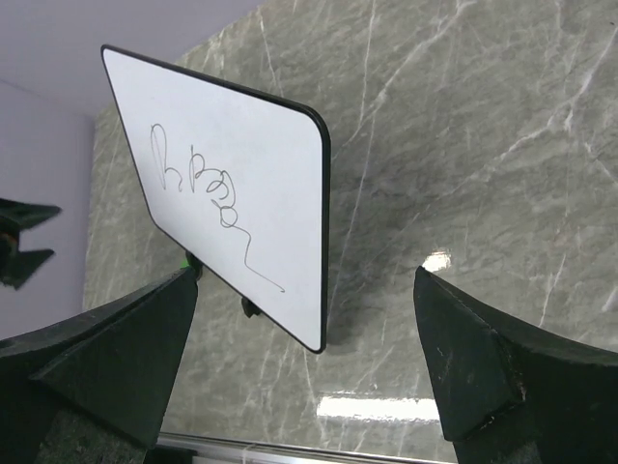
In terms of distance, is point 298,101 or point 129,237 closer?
point 298,101

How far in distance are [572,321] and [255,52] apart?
597 mm

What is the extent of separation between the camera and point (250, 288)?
50.7 centimetres

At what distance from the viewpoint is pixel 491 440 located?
0.08 m

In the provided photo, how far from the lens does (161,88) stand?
17.23 inches

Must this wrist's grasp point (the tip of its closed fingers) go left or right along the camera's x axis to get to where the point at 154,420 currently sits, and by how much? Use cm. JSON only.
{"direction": "left", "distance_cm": 4.3}

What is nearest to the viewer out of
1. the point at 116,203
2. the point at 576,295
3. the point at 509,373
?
the point at 509,373

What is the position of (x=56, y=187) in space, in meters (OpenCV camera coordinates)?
(-0.593, -0.098, 0.856)

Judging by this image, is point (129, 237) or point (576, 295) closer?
point (576, 295)

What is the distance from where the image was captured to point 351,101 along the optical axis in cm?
52.2

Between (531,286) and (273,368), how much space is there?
0.34 metres

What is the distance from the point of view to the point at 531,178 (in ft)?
1.26

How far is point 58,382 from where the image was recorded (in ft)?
0.23

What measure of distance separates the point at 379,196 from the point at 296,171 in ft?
0.57

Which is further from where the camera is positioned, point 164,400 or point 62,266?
point 62,266

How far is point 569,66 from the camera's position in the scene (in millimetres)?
382

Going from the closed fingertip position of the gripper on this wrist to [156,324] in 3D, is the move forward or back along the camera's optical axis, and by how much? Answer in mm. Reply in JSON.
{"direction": "back", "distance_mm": 36}

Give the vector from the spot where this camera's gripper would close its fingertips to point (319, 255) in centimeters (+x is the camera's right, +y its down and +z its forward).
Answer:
(0.8, 0.6, 21.5)

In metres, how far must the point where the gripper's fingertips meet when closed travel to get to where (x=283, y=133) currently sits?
0.20

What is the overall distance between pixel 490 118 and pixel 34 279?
0.91 m

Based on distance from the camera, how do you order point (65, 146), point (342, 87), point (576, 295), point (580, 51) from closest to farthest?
point (576, 295), point (580, 51), point (342, 87), point (65, 146)

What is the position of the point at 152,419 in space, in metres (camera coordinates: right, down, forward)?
(-0.049, 0.056, 0.111)

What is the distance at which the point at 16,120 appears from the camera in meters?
0.82

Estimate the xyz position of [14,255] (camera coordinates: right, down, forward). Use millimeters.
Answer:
(-420, 35, 522)

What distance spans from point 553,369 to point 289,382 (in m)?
0.48

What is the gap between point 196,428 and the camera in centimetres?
58.2

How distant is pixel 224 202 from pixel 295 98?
0.740 ft
